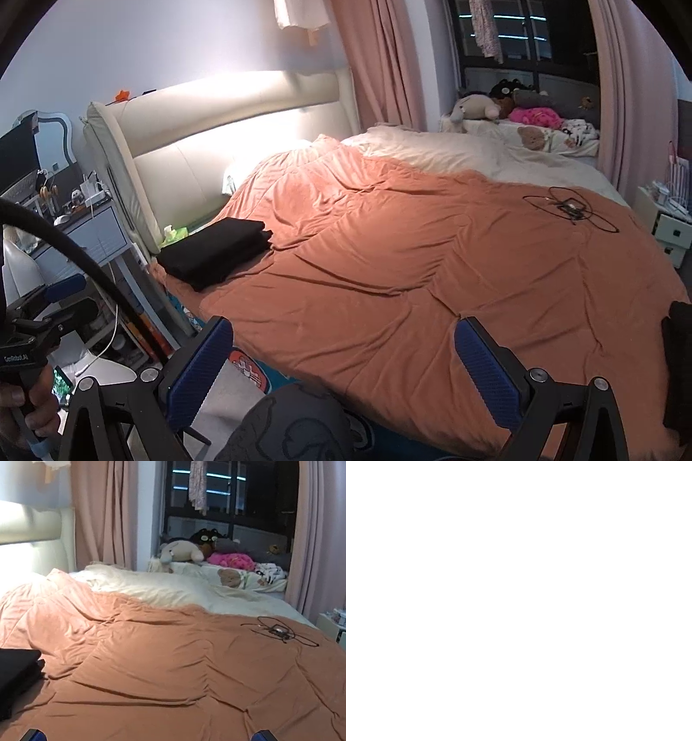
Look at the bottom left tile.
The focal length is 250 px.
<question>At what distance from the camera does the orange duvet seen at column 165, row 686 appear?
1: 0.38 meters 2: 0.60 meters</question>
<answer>2: 0.60 meters</answer>
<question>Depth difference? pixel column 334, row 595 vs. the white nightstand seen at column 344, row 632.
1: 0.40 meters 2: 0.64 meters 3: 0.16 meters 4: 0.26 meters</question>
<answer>4: 0.26 meters</answer>
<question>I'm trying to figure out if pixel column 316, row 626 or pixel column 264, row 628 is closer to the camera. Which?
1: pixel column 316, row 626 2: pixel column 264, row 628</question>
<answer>2: pixel column 264, row 628</answer>
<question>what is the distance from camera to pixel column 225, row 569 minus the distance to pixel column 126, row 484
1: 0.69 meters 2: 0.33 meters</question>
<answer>2: 0.33 meters</answer>
